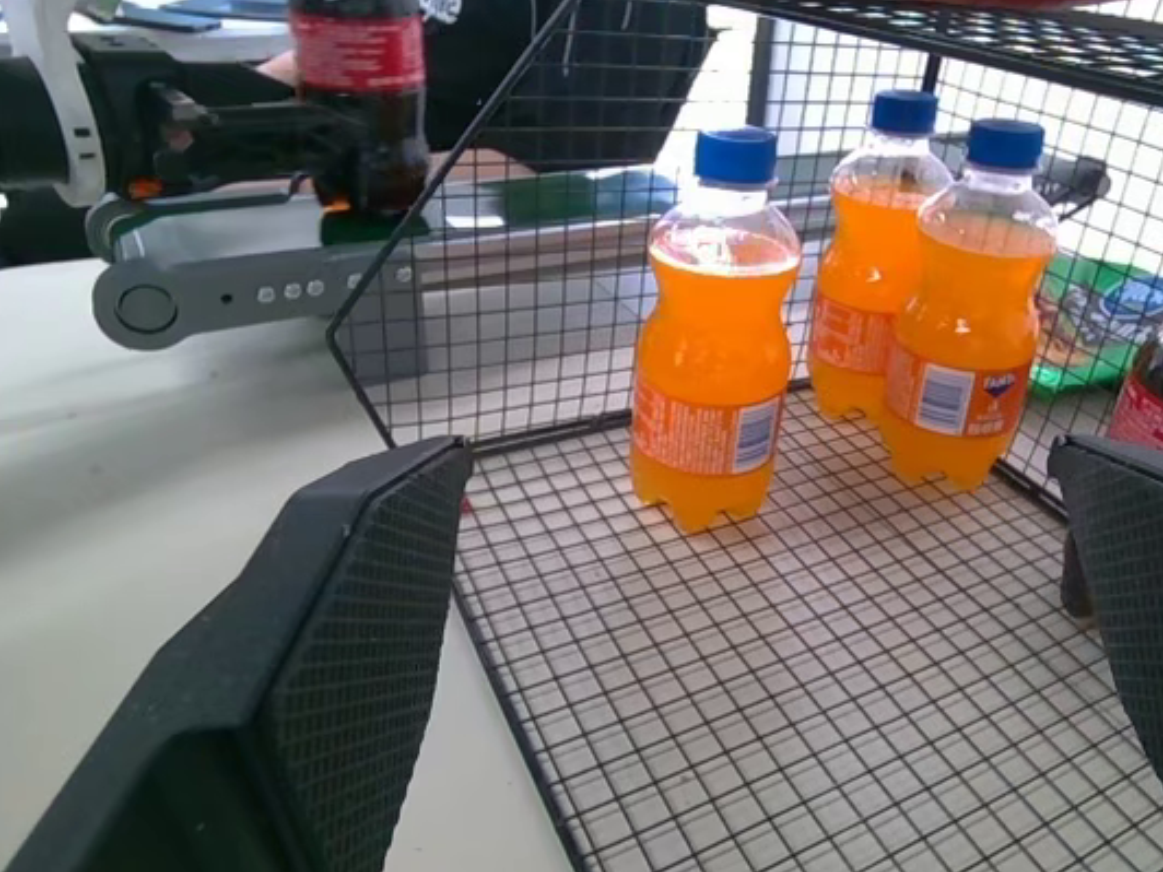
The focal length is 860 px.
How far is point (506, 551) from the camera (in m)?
0.347
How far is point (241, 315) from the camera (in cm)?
39.1
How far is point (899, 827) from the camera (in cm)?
25.4
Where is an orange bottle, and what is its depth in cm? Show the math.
Location: (965, 333)
Edge pixels: (939, 470), (1006, 120)
Apparent span = √((1006 − 939)² + (470 − 120)²) = 356 px
True span ≈ 14.7 cm
Depth = focal length × true span ÷ apparent span = 860 × 14.7 ÷ 356 = 35.5 cm
